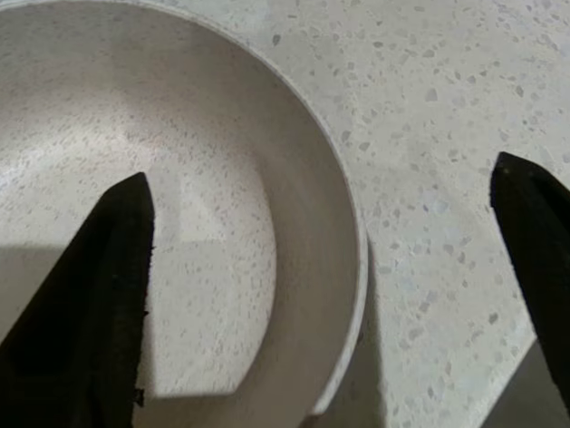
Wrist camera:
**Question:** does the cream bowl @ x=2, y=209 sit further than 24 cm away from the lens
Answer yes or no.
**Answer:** no

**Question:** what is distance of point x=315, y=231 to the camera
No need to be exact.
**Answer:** 16 cm, roughly.

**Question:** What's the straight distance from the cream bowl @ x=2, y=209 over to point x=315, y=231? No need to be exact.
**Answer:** It comes to 9 cm.

